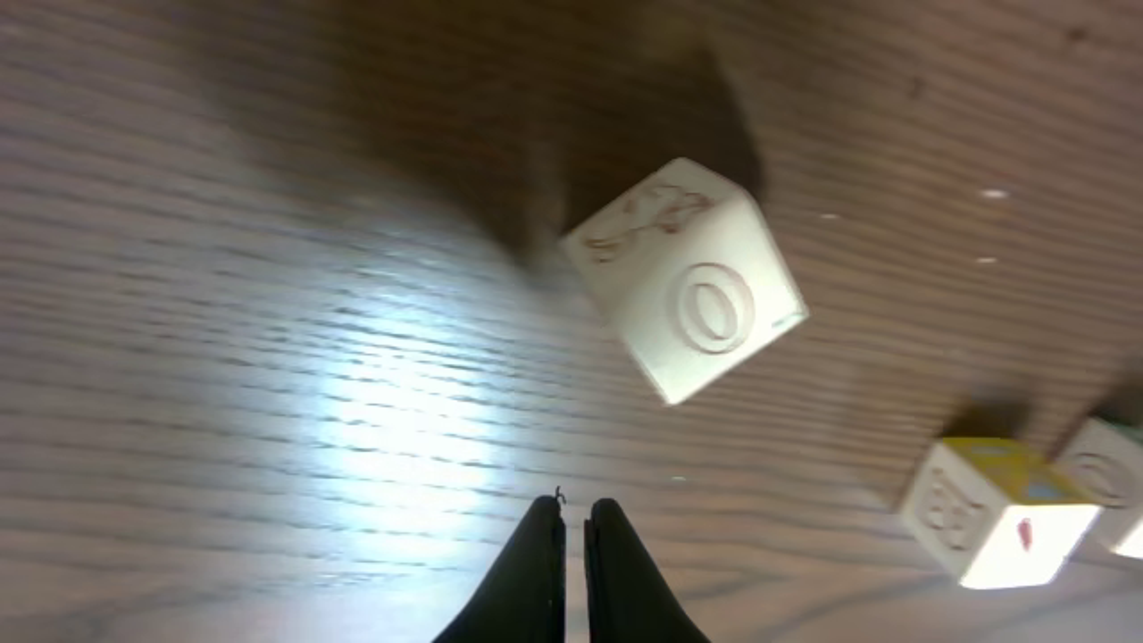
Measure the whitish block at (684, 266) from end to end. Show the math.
Real size ≈ 3.9 cm
Endpoints: (632, 188), (745, 357)
Apparent size = √((745 − 632)² + (357 − 188)²) = 203 px
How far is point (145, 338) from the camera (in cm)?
11.0
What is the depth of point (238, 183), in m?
0.102
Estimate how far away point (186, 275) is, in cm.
10.7
